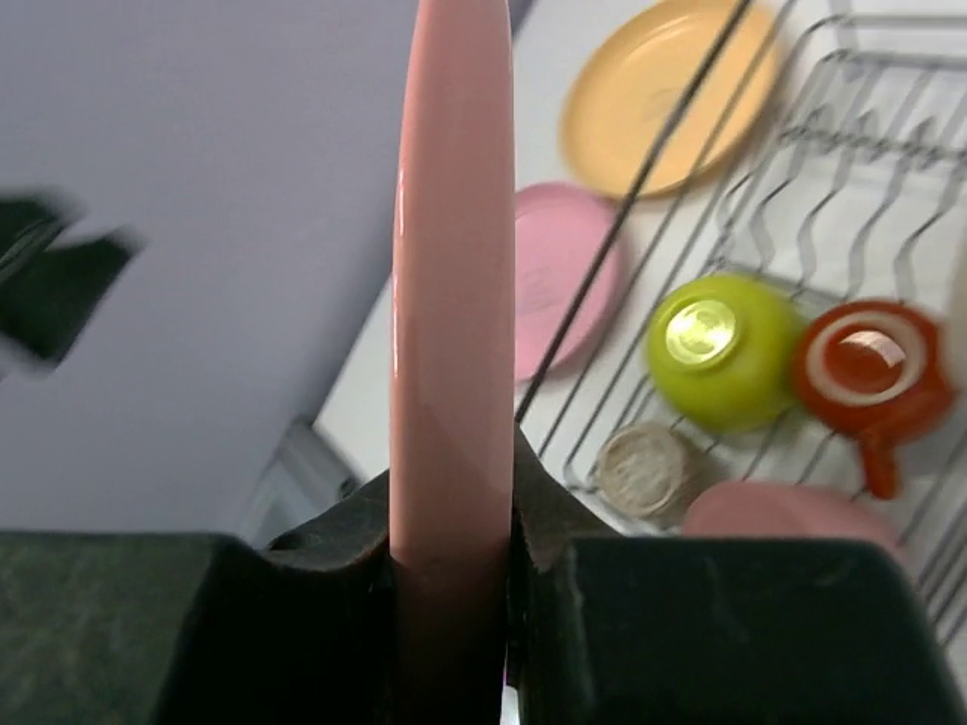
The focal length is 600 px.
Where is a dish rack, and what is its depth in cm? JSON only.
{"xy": [840, 200], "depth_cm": 42.2}
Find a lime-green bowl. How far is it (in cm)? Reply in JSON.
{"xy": [719, 343], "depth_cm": 36.4}
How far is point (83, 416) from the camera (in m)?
0.612
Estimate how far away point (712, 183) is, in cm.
48.9
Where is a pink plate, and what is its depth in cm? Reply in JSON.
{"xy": [562, 227], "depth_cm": 57.0}
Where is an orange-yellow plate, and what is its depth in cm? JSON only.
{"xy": [626, 91], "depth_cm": 57.0}
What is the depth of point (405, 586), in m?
0.076
